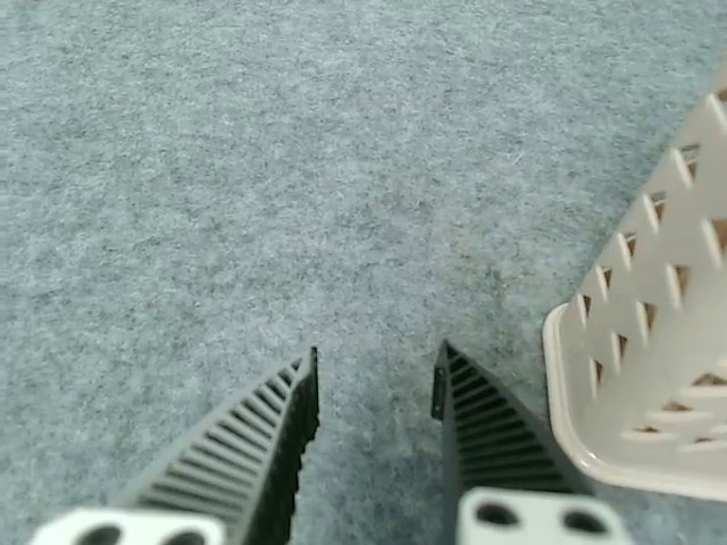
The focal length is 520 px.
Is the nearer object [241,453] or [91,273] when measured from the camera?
[241,453]

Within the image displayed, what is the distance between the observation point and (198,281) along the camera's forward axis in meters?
0.19

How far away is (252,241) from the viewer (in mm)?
198

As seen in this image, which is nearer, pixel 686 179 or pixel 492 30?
pixel 686 179

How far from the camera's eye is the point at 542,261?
20.7 cm

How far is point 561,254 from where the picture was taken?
0.21 metres

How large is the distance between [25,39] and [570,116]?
0.843 ft

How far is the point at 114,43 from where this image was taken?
242 millimetres

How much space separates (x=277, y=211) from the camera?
205 mm

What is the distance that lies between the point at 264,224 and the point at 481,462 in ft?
0.45

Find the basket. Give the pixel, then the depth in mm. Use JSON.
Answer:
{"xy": [648, 342], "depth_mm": 121}

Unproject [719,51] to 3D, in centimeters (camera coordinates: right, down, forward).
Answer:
(20.4, -11.9, 28.4)

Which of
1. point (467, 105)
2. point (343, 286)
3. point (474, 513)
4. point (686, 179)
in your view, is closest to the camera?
point (474, 513)

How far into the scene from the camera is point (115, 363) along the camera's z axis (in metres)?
0.17

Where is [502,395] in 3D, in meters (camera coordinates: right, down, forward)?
(0.031, 0.027, 0.107)

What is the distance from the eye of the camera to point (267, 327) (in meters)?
0.18

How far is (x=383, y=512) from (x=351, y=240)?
0.10 metres

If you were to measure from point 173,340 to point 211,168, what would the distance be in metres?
0.07
